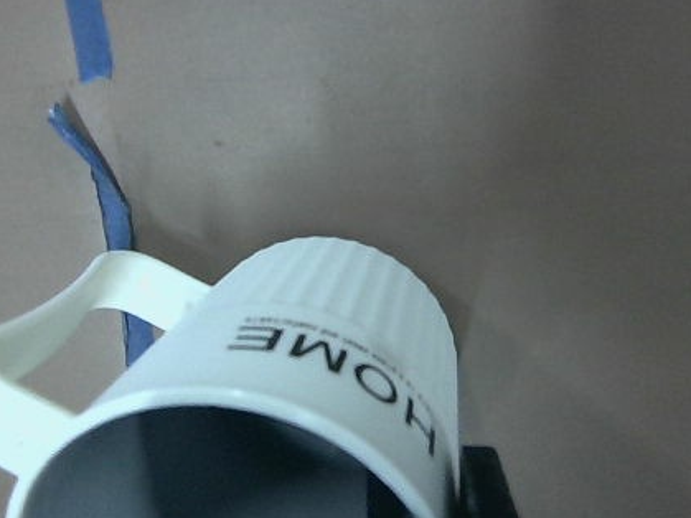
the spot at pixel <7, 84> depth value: 214 mm
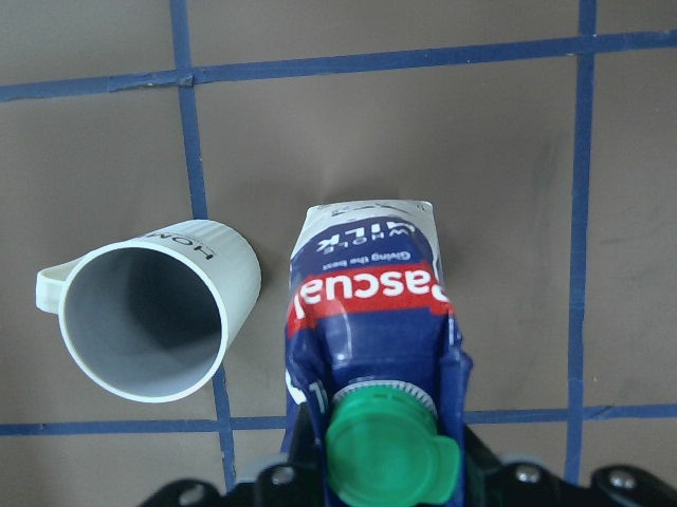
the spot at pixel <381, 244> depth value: 159 mm
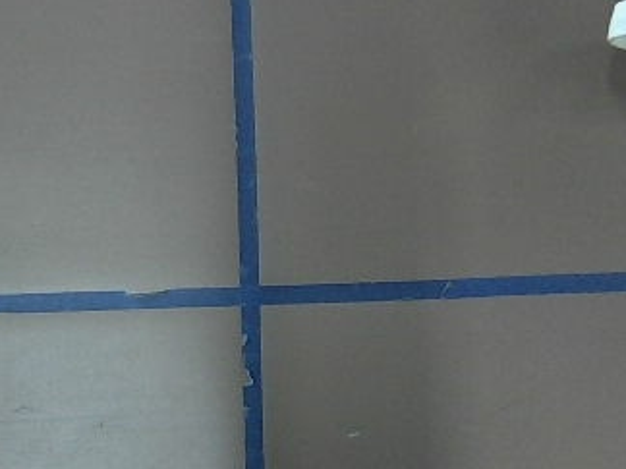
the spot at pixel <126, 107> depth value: 451 mm
